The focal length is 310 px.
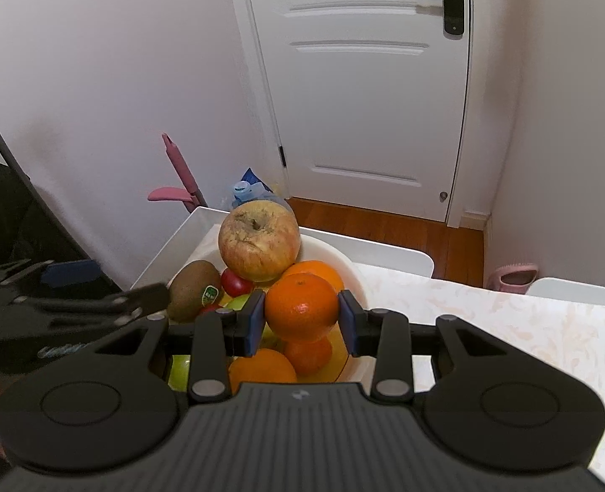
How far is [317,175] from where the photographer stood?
1.396 meters

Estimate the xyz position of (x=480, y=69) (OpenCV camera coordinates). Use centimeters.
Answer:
(57.0, -54.7, 76.1)

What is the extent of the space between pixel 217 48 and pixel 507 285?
1107mm

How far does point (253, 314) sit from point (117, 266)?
2.681 feet

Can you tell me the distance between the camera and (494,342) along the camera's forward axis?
0.234 feet

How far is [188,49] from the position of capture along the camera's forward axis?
77.9 cm

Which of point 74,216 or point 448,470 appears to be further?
point 74,216

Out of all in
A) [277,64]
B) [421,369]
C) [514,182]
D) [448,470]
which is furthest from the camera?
[277,64]

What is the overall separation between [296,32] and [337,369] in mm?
1080

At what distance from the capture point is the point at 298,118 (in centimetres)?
119.7

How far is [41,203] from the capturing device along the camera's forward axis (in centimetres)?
45.2

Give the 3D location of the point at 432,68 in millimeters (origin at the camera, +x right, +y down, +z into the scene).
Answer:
(428, -567, 837)

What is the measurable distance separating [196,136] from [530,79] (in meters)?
1.073

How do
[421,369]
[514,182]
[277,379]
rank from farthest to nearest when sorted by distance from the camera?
[514,182] > [421,369] > [277,379]

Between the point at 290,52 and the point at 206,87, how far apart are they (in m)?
0.339

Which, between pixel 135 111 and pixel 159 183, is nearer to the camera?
pixel 135 111

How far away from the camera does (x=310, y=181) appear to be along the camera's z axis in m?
1.438

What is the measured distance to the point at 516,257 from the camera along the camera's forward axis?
0.744 m

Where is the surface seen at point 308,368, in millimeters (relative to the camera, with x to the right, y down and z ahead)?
(4, 93, 226)

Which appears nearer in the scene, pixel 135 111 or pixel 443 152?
pixel 135 111

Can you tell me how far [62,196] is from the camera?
0.560m

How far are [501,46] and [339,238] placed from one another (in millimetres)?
909

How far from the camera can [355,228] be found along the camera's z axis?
4.535 feet
